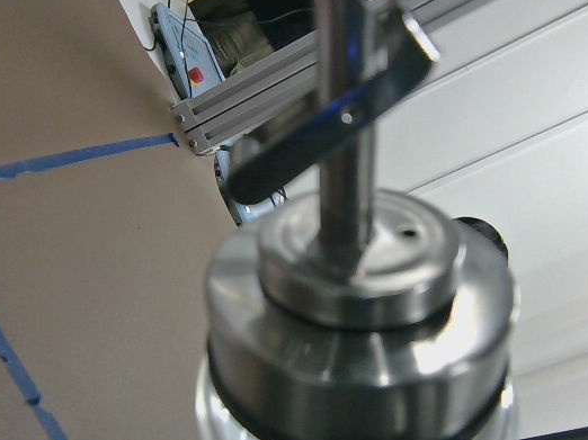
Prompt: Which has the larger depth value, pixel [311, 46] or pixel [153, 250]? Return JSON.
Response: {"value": "pixel [311, 46]"}

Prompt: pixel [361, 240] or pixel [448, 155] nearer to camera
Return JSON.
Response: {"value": "pixel [361, 240]"}

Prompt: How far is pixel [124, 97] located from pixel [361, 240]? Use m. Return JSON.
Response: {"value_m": 0.44}

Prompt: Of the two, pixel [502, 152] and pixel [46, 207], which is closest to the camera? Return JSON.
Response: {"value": "pixel [46, 207]"}

